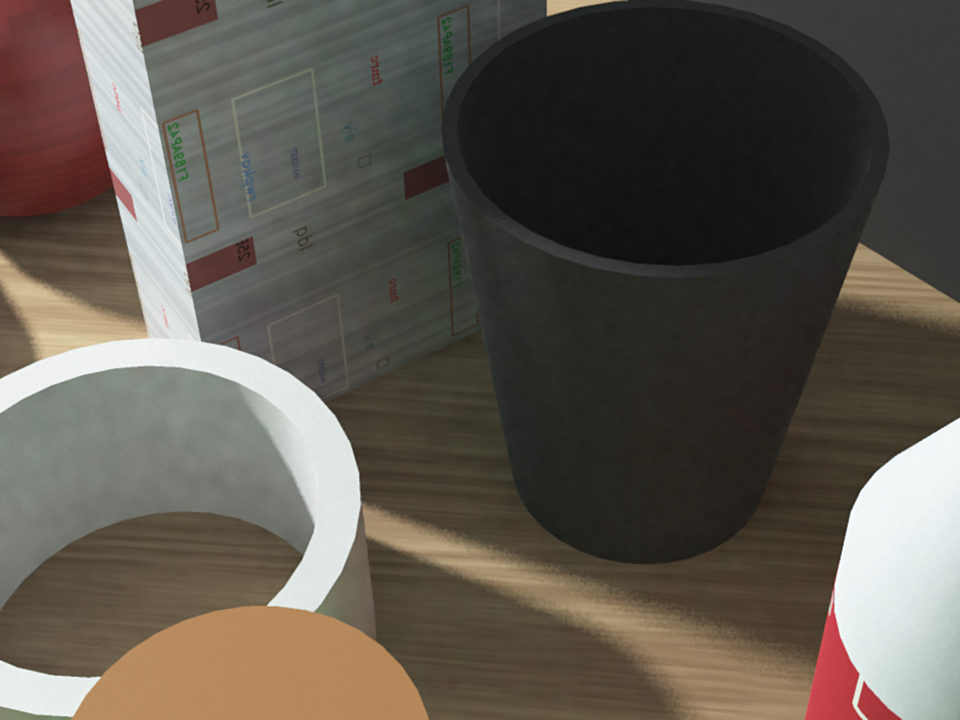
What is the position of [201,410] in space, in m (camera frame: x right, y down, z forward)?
(-0.059, 0.011, 0.353)

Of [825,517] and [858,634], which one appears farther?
[825,517]

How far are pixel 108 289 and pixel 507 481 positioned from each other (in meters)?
0.12

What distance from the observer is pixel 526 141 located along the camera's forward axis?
35.1 centimetres

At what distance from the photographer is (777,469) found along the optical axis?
38.4 centimetres

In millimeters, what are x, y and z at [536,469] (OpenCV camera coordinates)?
(12, 23, 355)

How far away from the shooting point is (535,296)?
0.30 metres

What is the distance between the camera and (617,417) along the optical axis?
32.3 cm

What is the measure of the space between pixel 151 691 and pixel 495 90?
0.22 meters

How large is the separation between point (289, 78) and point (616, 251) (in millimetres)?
90

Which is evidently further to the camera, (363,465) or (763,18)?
(363,465)

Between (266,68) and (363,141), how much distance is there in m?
0.03

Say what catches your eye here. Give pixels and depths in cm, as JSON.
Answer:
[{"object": "cup", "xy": [656, 175], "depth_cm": 36.8}]

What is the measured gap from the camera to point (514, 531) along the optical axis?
37.3cm

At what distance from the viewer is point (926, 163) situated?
405mm

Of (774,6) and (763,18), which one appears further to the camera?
(774,6)

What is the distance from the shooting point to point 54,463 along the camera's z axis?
356 mm

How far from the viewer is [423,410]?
40.0cm
